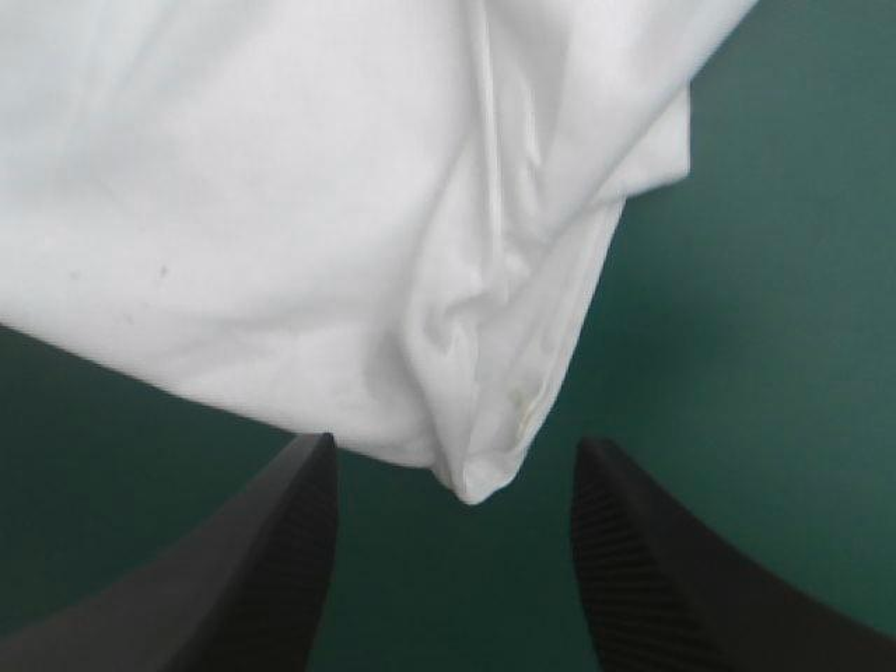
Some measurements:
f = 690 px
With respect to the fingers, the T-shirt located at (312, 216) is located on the left.
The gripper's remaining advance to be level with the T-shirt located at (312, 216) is 8.2 cm.
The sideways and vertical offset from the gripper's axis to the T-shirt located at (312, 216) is 3.8 cm left and 2.9 cm up.
